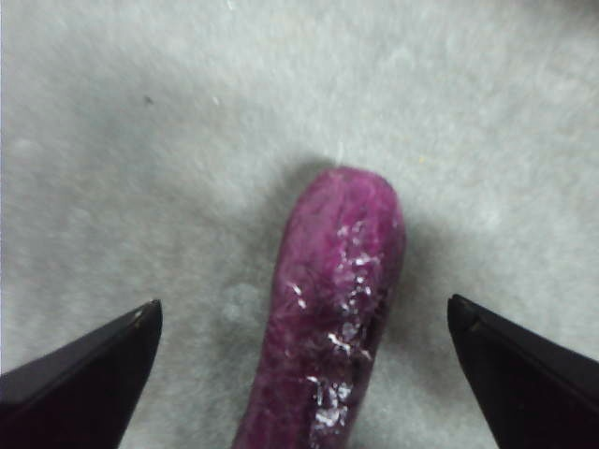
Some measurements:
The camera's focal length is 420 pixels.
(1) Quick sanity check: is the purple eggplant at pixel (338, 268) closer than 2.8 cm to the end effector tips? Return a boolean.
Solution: true
